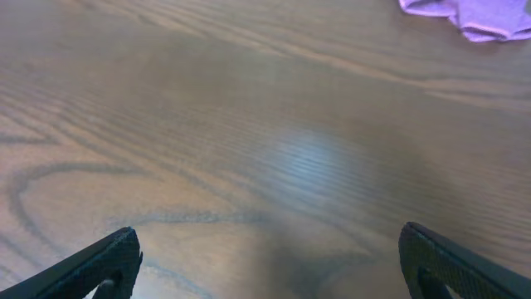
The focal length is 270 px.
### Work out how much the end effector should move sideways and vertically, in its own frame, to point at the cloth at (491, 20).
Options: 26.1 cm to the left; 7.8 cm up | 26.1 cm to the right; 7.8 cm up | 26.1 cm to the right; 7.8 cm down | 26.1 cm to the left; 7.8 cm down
26.1 cm to the right; 7.8 cm up

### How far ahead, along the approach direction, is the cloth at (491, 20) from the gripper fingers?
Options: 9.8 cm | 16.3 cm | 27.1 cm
27.1 cm

